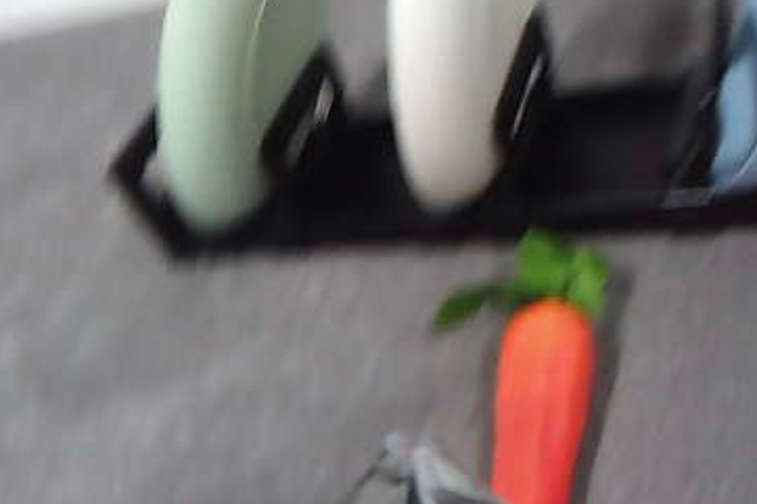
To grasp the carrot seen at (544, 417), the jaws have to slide right.
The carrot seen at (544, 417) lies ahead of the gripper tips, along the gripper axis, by 0.21 meters.
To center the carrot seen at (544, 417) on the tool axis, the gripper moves 0.05 meters to the right and 0.11 meters down.
